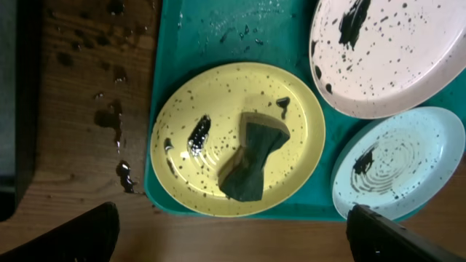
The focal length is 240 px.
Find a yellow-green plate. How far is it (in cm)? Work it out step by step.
Position in the image: (240, 87)
Edge pixels: (151, 139), (324, 139)
Apparent size = 324 - 151 = 173 px
Real size: about 18.4 cm
Distance = focal length * real size / apparent size = 240 * 18.4 / 173 = 25.5 cm
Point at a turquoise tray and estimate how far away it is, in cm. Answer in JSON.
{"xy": [198, 20], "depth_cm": 20.5}
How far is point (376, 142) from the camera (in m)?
0.301
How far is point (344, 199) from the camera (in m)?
0.341
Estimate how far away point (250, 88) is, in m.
0.240
